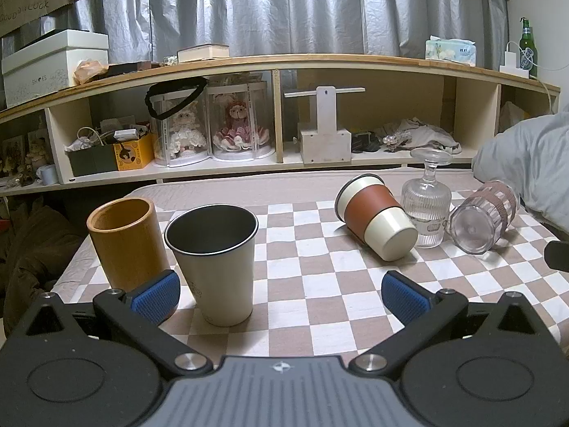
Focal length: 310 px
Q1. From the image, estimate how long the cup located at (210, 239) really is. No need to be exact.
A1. 115 mm

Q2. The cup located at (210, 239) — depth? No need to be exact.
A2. 302 mm

